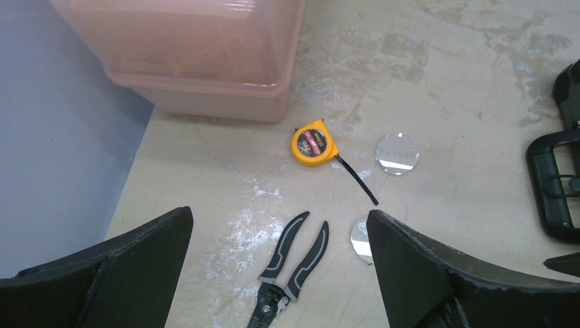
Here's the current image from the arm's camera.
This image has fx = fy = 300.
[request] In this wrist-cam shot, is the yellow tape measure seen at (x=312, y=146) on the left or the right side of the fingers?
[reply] Right
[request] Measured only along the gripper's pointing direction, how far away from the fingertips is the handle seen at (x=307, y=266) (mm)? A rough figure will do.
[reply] 71 mm
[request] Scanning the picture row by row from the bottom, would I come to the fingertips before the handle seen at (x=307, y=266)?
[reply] No
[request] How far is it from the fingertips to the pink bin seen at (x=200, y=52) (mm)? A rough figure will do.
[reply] 204 mm
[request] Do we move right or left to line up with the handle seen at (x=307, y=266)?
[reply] Right
